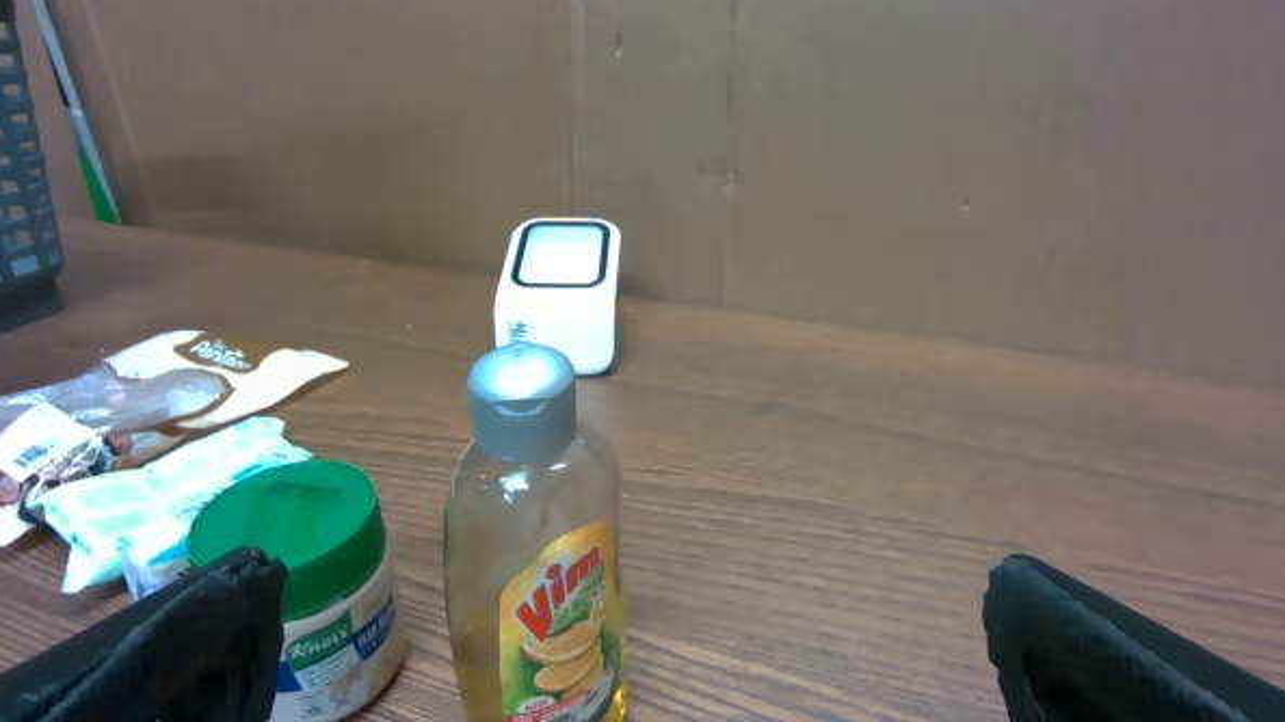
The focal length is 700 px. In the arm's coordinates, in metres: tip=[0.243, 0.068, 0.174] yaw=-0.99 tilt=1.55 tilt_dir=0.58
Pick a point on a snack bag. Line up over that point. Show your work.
Snack bag: pixel (68, 431)
Going straight down, the gripper lands: below the picture
Error right in the picture ≈ -0.331 m
Error up in the picture ≈ 0.256 m
Picture right, in the arm's axes = (cos(yaw), sin(yaw)) = (cos(-0.99), sin(-0.99)) = (0.549, -0.836)
Picture up, in the arm's axes = (-sin(yaw), cos(yaw)) = (0.836, 0.549)
Move = error right × picture right + error up × picture up = -0.331 × (0.549, -0.836) + 0.256 × (0.836, 0.549) = (0.032, 0.417) m
Target = tip + move = (0.243, 0.068) + (0.032, 0.417) = (0.275, 0.485) m
Length of the move = √(0.032² + 0.417²) = 0.418 m
Lined up already (within 0.02 m)? 0.418 ≥ 0.02, so no
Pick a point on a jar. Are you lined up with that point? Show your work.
Jar: pixel (299, 513)
Going straight down, the gripper lands: below the picture
Error right in the picture ≈ -0.133 m
Error up in the picture ≈ 0.135 m
Picture right, in the arm's axes = (cos(yaw), sin(yaw)) = (cos(-0.99), sin(-0.99)) = (0.549, -0.836)
Picture up, in the arm's axes = (-sin(yaw), cos(yaw)) = (0.836, 0.549)
Move = error right × picture right + error up × picture up = -0.133 × (0.549, -0.836) + 0.135 × (0.836, 0.549) = (0.040, 0.185) m
Target = tip + move = (0.243, 0.068) + (0.040, 0.185) = (0.283, 0.253) m
Length of the move = √(0.040² + 0.185²) = 0.189 m
Lined up (within 0.02 m)? 0.189 ≥ 0.02, so no
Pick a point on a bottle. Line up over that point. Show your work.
Bottle: pixel (535, 604)
Going straight down, the gripper lands: below the picture
Error right in the picture ≈ -0.035 m
Error up in the picture ≈ 0.085 m
Picture right, in the arm's axes = (cos(yaw), sin(yaw)) = (cos(-0.99), sin(-0.99)) = (0.549, -0.836)
Picture up, in the arm's axes = (-sin(yaw), cos(yaw)) = (0.836, 0.549)
Move = error right × picture right + error up × picture up = -0.035 × (0.549, -0.836) + 0.085 × (0.836, 0.549) = (0.052, 0.076) m
Target = tip + move = (0.243, 0.068) + (0.052, 0.076) = (0.295, 0.144) m
Length of the move = √(0.052² + 0.076²) = 0.092 m
Lined up already (within 0.02 m)? 0.092 ≥ 0.02, so no
